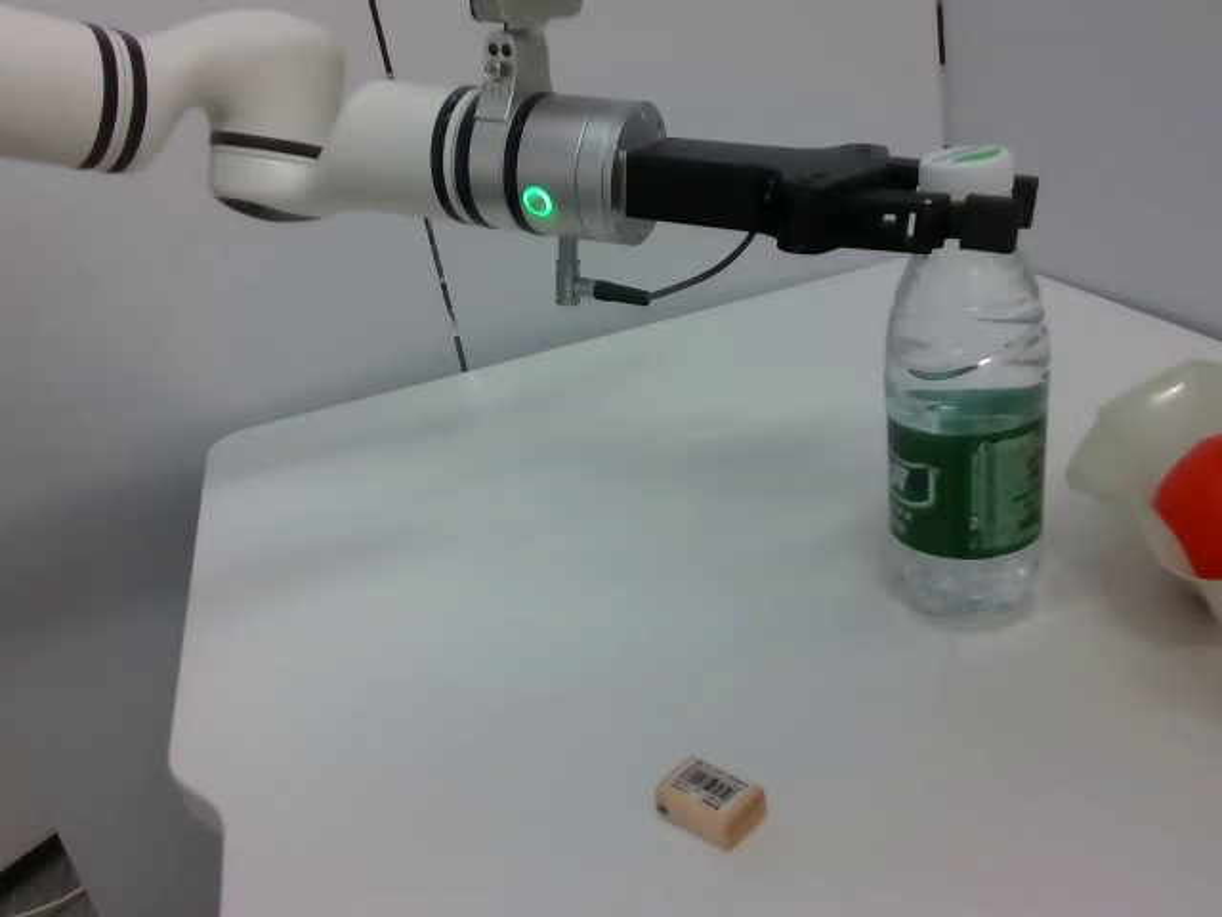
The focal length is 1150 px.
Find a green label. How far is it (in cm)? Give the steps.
Pixel: (965, 491)
Opposite edges: (891, 490), (1042, 488)
Size in pixels = √((1042 - 891)² + (490 - 488)²) = 151 px
Real size ≈ 5.7 cm
Depth = focal length · real size / size in pixels = 1150 · 5.7 / 151 = 43.4 cm
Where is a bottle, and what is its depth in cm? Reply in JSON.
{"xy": [969, 352], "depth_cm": 42.6}
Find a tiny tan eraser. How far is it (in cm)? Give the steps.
Pixel: (701, 797)
Opposite edges: (664, 778), (756, 824)
Size in pixels = √((756 - 664)² + (824 - 778)²) = 103 px
Real size ≈ 3.5 cm
Depth = focal length · real size / size in pixels = 1150 · 3.5 / 103 = 39.1 cm
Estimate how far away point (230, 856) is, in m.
0.419
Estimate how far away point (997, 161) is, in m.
0.408
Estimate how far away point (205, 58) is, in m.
0.483
